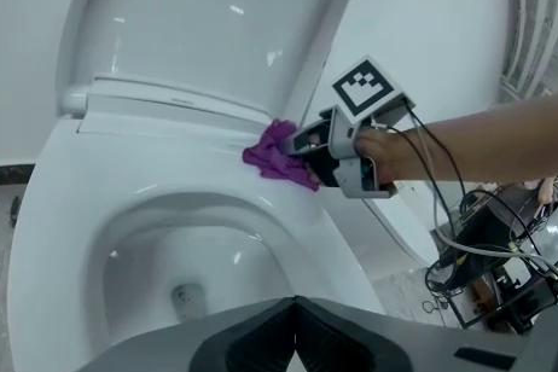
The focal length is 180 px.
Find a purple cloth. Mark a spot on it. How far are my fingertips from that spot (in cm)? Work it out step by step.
Where the fingertips would meet: at (302, 290), depth: about 11.0 cm
Purple cloth: at (265, 156), depth: about 28.6 cm
Ahead = object depth - fingertip depth = 28.6 - 11.0 = 17.6 cm
Right of the fingertips: about -4.8 cm
Down from the fingertips: about -13.3 cm
Total distance = sqrt(ahead^2 + right^2 + down^2) = sqrt(17.6^2 + (-4.8)^2 + (-13.3)^2) = 22.6 cm
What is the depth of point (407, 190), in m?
1.319
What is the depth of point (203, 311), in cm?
33.4
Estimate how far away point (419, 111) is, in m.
1.191
